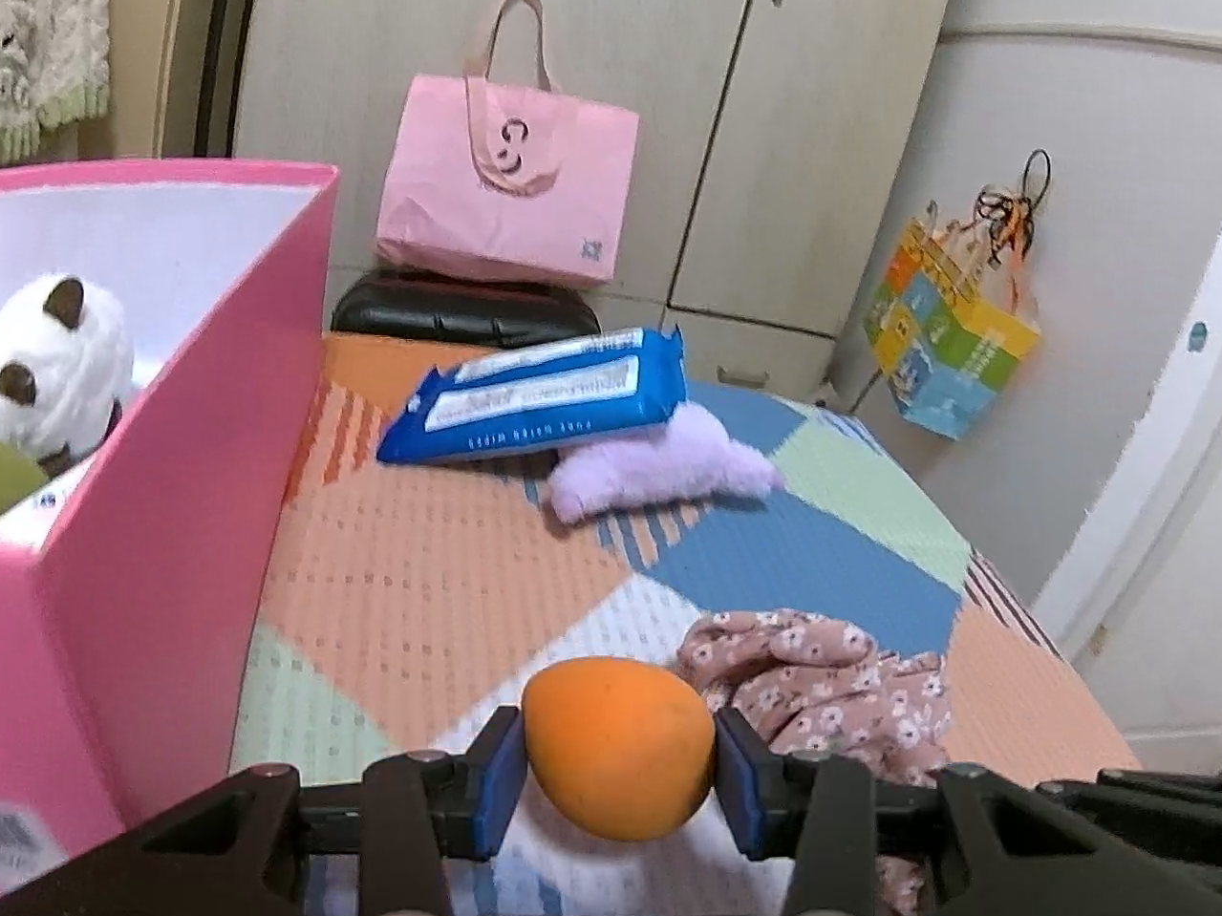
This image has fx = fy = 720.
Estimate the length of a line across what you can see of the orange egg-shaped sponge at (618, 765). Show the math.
Physical span: about 3.9 cm
Edges: (618, 658), (618, 841)
Apparent span = 841 - 658 = 183 px
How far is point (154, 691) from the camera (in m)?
0.103
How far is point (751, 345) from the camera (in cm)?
120.7
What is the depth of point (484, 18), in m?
0.768
